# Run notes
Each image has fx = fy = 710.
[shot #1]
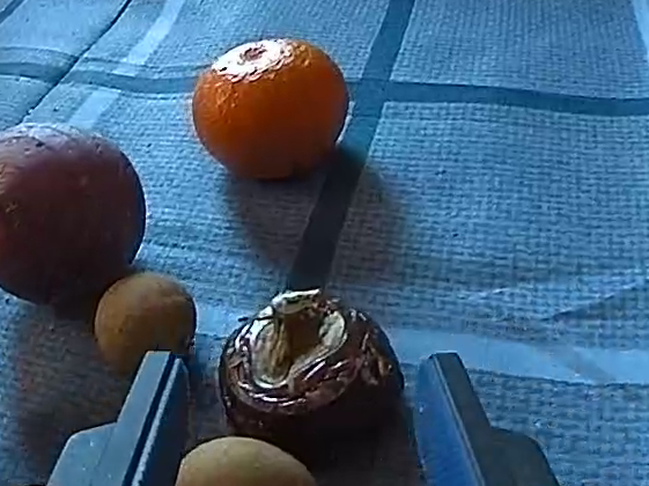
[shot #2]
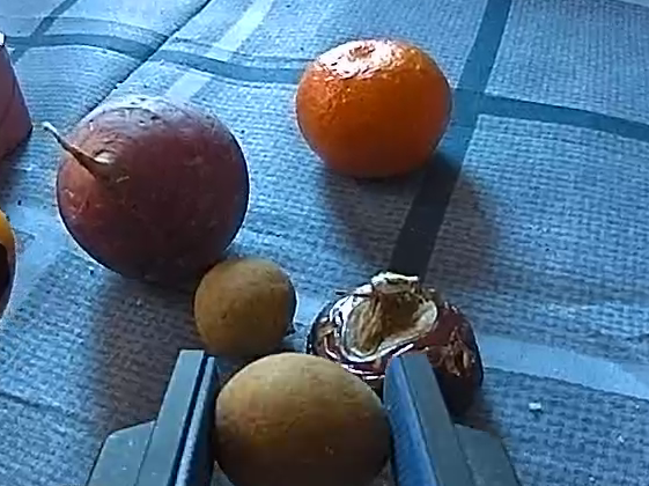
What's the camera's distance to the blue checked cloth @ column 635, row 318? 16.8 cm
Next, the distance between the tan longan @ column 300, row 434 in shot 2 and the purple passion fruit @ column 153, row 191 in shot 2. 8.4 cm
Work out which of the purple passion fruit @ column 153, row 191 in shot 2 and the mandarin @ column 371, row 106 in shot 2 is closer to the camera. the purple passion fruit
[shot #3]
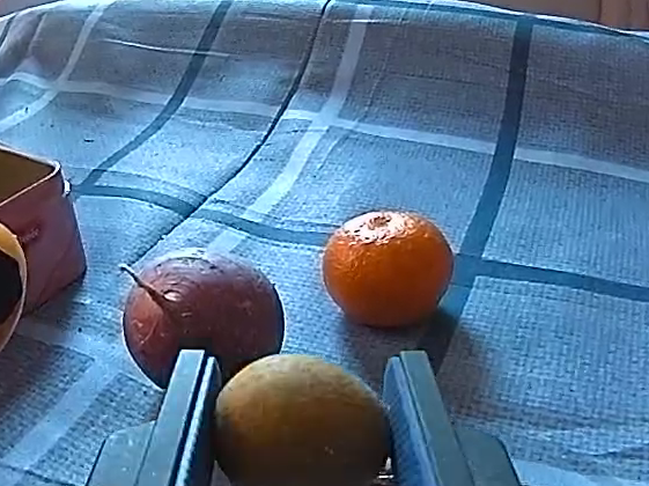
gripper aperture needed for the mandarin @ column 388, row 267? 4.9 cm
